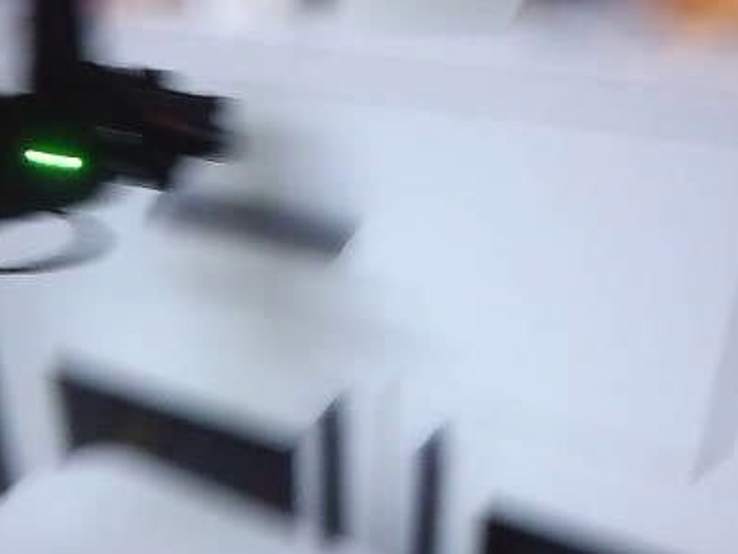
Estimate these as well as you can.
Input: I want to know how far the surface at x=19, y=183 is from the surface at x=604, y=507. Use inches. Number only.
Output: 15.0
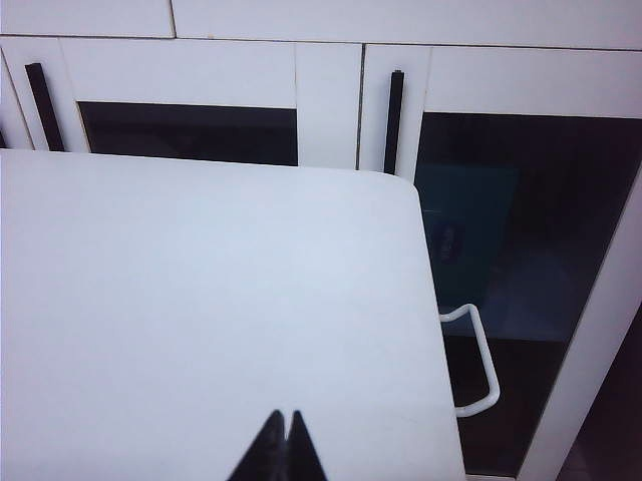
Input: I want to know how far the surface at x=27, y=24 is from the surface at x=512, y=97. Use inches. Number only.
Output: 20.9
